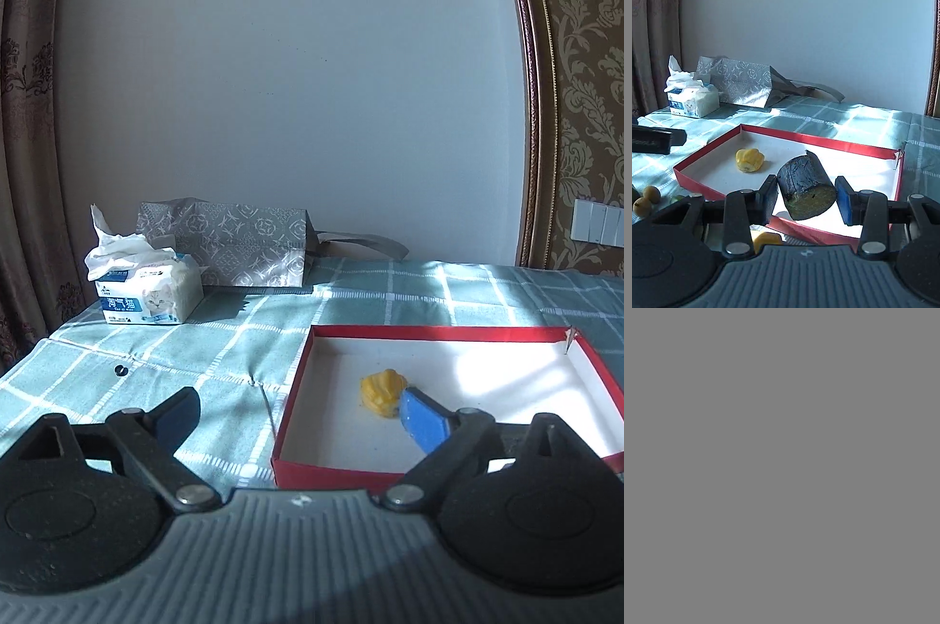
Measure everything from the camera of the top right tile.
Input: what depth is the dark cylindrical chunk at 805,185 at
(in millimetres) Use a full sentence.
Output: Measured from the camera, the dark cylindrical chunk at 805,185 is 119 mm away.
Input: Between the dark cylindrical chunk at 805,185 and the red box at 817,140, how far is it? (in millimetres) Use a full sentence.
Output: The real-world distance between the red box at 817,140 and the dark cylindrical chunk at 805,185 is approximately 289 mm.
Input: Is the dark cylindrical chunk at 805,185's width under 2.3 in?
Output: Yes.
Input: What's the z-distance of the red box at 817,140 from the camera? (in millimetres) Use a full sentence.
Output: The red box at 817,140 lies at roughly 407 mm from the camera.
